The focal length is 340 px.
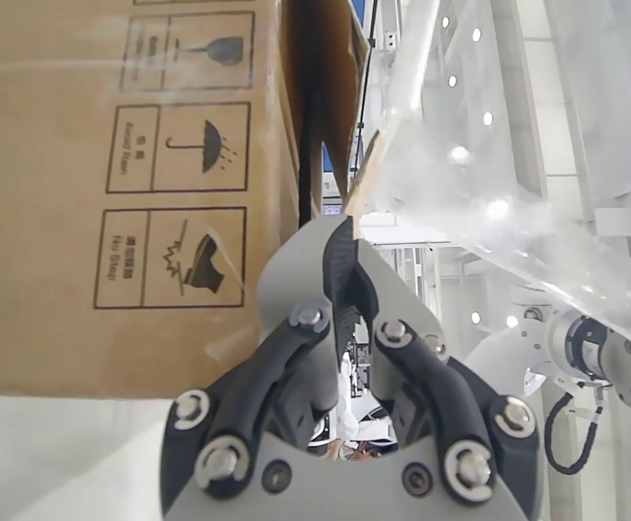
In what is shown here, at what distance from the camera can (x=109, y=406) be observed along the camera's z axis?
0.277m

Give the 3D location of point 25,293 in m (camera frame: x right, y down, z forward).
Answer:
(-0.098, 0.011, 0.116)

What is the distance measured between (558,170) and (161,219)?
5.529 metres

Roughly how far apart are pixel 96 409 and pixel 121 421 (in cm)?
3.9

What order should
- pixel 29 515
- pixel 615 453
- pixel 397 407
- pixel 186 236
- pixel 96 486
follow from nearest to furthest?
pixel 397 407 → pixel 186 236 → pixel 29 515 → pixel 96 486 → pixel 615 453

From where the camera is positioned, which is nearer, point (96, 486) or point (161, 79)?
point (161, 79)

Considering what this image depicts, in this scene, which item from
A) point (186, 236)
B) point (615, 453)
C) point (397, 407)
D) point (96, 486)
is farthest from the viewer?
point (615, 453)

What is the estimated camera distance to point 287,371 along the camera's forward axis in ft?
0.263

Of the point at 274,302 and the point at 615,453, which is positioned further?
the point at 615,453

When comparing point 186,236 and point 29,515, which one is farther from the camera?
point 29,515

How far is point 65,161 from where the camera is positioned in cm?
12.0

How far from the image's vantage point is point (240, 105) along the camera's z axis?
0.119 meters

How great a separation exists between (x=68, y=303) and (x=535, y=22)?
622.9 centimetres

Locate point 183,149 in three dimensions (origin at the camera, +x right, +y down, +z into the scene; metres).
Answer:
(-0.046, -0.039, 0.118)

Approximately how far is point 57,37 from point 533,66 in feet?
19.100

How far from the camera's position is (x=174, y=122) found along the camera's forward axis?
11.9cm

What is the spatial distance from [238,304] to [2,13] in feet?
0.516

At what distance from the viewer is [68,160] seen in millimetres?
120

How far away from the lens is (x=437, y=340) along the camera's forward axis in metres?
0.086

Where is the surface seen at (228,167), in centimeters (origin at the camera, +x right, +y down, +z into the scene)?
(-3.0, -3.2, 11.6)

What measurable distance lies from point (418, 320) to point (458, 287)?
6697mm

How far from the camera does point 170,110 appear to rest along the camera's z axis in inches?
4.72

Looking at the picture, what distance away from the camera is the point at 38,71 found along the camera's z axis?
126 mm
